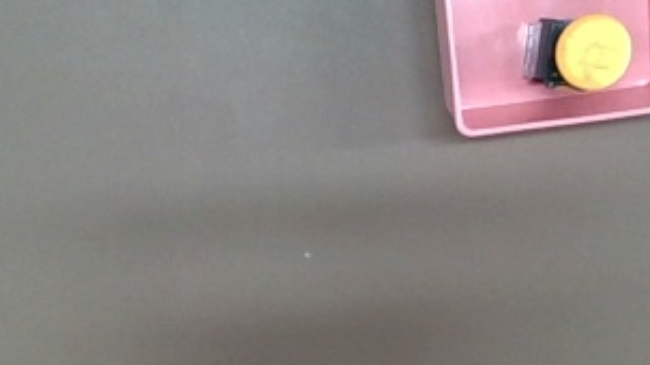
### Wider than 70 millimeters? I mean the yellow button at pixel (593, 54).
no

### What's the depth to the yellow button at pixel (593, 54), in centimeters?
43.0 centimeters

